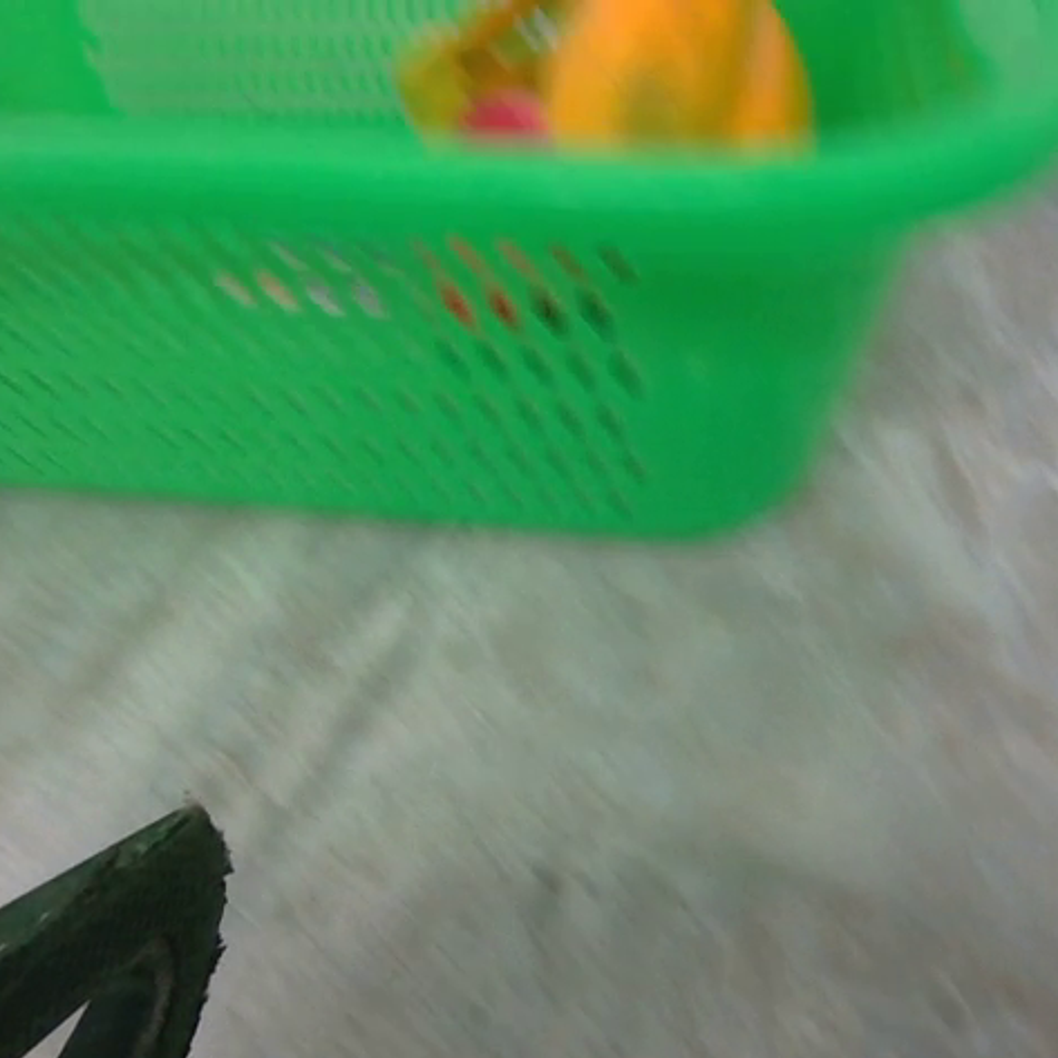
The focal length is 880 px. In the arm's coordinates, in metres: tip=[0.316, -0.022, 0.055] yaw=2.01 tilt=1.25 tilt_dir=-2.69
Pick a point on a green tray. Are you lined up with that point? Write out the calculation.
Green tray: pixel (200, 278)
Going straight down, the gripper lands at: (657, 1006)
Error right in the image ≈ -0.067 m
Error up in the image ≈ 0.079 m
Image right, in the arm's axes = (cos(yaw), sin(yaw)) = (cos(2.01), sin(2.01)) = (-0.425, 0.905)
Image up, in the arm's axes = (-sin(yaw), cos(yaw)) = (-0.905, -0.425)
Move = error right × image right + error up × image up = -0.067 × (-0.425, 0.905) + 0.079 × (-0.905, -0.425) = (-0.043, -0.094) m
New position = tip + move = (0.316, -0.022) + (-0.043, -0.094) = (0.273, -0.116) m
Distance to move = √((-0.043)² + (-0.094)²) = 0.103 m
Lined up (within 0.02 m)? 0.103 ≥ 0.02, so no
